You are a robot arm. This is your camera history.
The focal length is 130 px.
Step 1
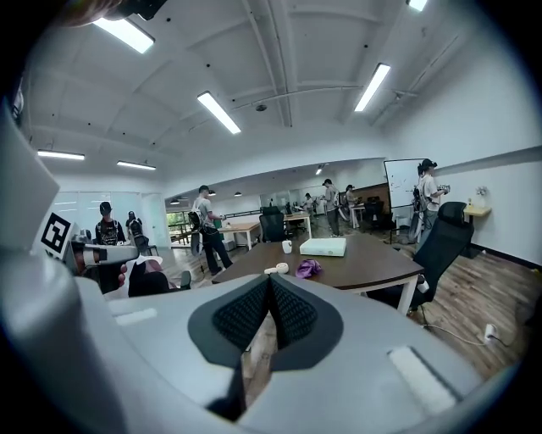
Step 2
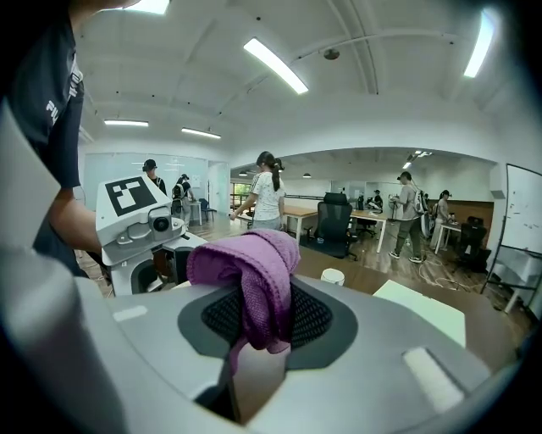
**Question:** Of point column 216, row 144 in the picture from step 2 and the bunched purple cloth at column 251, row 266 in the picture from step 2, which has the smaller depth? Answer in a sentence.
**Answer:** The bunched purple cloth at column 251, row 266 in the picture from step 2 is the nearer one.

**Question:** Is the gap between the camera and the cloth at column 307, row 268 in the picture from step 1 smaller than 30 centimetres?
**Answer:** No.

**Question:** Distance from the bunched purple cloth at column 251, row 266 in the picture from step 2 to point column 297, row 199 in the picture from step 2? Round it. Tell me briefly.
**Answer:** roughly 314 centimetres

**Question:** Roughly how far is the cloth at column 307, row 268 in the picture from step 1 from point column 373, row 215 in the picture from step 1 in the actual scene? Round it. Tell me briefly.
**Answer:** They're about 325 centimetres apart.

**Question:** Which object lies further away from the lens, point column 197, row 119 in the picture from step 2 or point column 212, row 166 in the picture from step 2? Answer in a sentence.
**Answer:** I'd go with point column 212, row 166 in the picture from step 2.

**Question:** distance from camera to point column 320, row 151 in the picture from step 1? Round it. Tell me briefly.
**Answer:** 321 centimetres from the camera.

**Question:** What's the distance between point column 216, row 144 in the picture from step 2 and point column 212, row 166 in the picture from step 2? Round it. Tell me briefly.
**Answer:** About 93 centimetres apart.

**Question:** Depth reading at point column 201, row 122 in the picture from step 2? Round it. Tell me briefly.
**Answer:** The depth is 343 centimetres.

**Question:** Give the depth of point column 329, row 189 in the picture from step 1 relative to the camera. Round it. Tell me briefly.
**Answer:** I'd say 345 centimetres.

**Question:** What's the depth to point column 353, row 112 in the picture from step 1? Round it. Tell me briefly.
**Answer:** Its depth is about 236 centimetres.

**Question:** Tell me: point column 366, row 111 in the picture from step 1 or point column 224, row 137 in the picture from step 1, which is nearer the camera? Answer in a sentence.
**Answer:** Point column 366, row 111 in the picture from step 1 sits closer.

